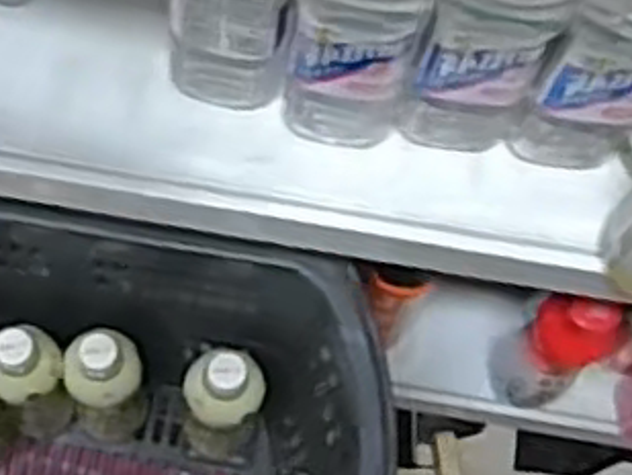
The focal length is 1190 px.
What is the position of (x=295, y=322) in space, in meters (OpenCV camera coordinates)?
(-0.016, 0.065, 0.899)

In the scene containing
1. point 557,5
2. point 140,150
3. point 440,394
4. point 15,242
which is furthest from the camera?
point 440,394

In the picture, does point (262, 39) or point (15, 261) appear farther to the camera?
point (15, 261)

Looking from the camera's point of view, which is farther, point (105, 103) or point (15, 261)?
point (15, 261)

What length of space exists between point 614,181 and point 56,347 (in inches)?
18.33

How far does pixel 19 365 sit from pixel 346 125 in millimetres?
360

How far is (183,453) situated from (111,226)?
0.343 metres

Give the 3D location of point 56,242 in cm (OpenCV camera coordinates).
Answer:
(-20.7, 0.4, 94.0)

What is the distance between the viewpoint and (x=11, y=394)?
92.0cm

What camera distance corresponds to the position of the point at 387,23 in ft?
1.919

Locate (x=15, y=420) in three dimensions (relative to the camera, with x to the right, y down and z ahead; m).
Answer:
(-0.284, 0.172, 1.094)

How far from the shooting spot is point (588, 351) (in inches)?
37.14

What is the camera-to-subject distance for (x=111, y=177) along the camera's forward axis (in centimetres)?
72.1

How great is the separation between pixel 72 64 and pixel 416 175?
0.712ft

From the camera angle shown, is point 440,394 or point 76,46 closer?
point 76,46

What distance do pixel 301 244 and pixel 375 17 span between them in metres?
0.268

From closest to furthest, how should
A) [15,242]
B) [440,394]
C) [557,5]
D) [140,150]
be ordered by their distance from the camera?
[557,5] → [140,150] → [15,242] → [440,394]

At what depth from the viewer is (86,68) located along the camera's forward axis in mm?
725

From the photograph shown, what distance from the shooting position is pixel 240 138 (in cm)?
70.6

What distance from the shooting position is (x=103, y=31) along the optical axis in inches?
28.88

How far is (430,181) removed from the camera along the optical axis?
715mm

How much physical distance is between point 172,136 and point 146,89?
41 millimetres

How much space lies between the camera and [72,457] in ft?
3.615
